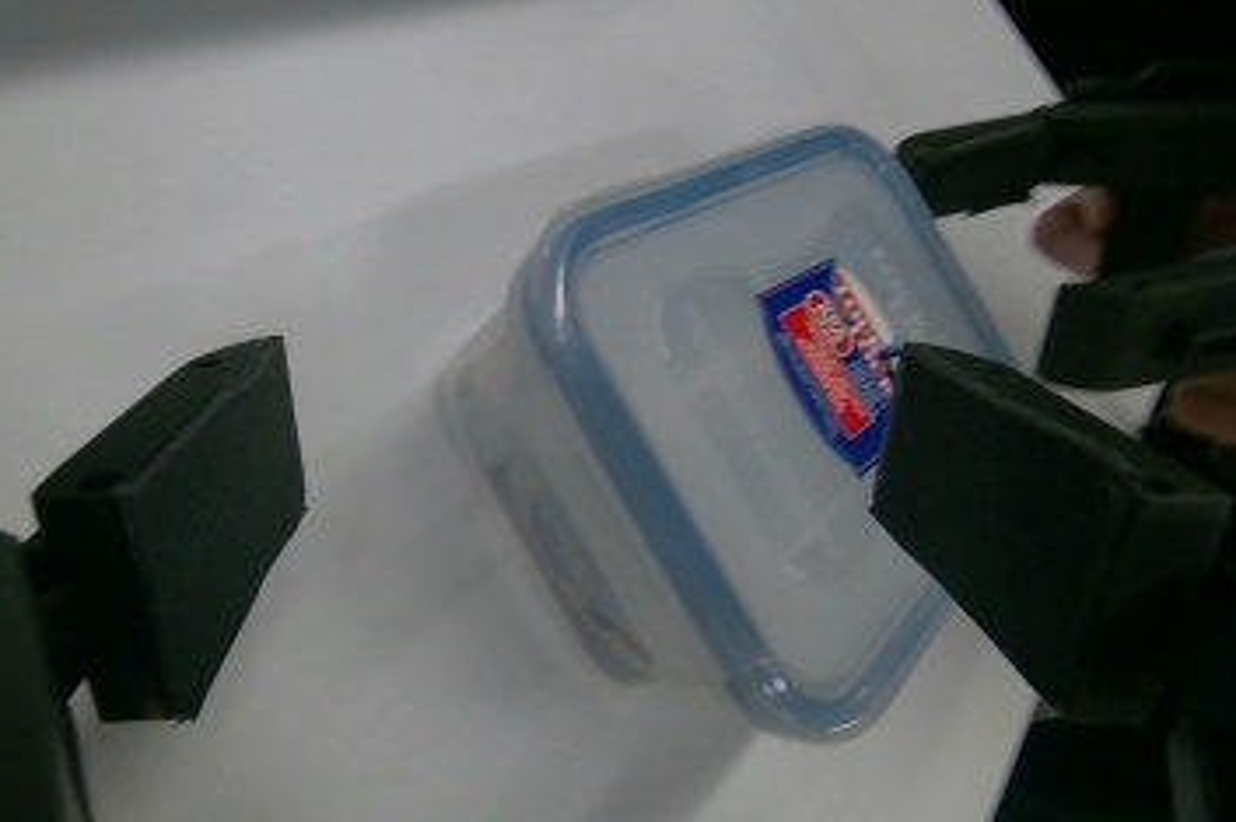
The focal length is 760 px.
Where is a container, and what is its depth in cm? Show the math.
Location: (670, 386)
Edge pixels: (614, 195), (904, 673)
Apparent size = sqrt((904 - 614)**2 + (673 - 195)**2) = 559 px
True size ~ 9.2 cm
Distance from the camera = focal length * true size / apparent size = 760 * 9.2 / 559 = 12.5 cm
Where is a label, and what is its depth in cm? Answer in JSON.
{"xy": [831, 330], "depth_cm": 14.2}
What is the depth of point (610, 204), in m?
0.123
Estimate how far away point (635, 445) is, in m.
0.110
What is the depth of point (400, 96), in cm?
17.5
